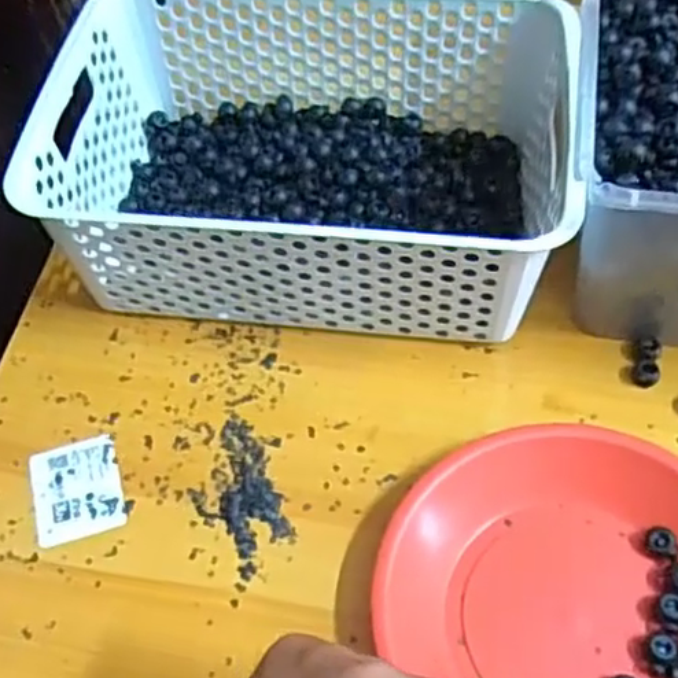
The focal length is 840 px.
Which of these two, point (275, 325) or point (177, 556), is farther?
point (275, 325)

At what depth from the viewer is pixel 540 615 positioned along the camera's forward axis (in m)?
0.429

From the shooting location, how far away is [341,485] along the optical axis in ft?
1.549

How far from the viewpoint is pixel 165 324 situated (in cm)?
54.3

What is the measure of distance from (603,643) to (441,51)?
14.78 inches

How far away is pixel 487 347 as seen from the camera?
514mm

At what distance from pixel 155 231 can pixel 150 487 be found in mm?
145

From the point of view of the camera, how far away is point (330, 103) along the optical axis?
0.600m

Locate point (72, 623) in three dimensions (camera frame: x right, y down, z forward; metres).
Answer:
(-0.139, 0.148, 0.433)

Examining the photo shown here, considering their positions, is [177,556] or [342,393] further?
[342,393]

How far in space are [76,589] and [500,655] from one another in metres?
0.222

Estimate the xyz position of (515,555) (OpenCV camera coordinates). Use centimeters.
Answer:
(9.3, 11.4, 44.6)

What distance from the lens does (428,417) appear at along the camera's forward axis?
49.6 centimetres

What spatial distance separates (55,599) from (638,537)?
309 mm

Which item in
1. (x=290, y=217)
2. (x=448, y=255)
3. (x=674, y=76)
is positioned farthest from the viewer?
(x=290, y=217)

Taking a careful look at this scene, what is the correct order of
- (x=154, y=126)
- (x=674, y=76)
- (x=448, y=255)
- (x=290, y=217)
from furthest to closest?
(x=154, y=126)
(x=290, y=217)
(x=674, y=76)
(x=448, y=255)

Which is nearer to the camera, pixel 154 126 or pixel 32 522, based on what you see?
pixel 32 522

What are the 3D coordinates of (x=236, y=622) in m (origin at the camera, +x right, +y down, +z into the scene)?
(-0.053, 0.147, 0.433)

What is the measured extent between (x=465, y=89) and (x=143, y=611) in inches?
15.55

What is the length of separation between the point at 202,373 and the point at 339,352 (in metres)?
0.086

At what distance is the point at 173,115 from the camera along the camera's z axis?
62.6 cm

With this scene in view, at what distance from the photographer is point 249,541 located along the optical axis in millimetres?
455

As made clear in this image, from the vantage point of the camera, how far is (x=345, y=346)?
0.523 metres
